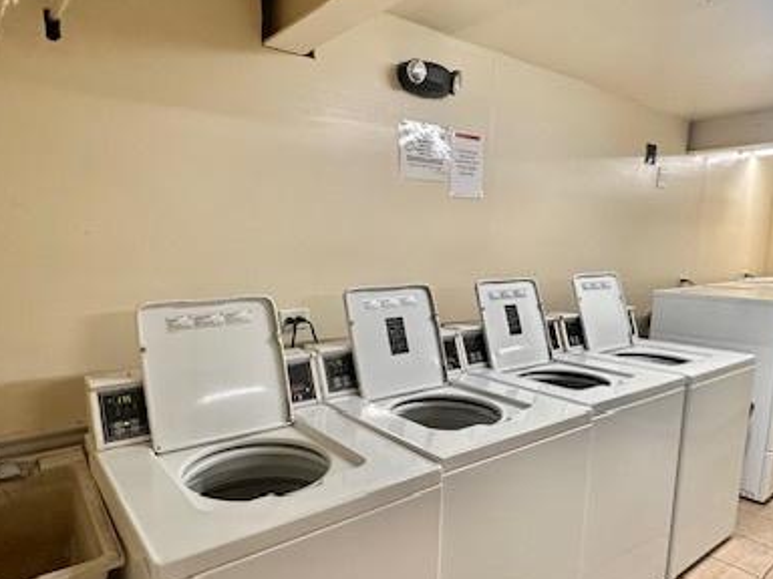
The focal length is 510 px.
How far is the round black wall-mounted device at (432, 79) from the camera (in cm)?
198.0
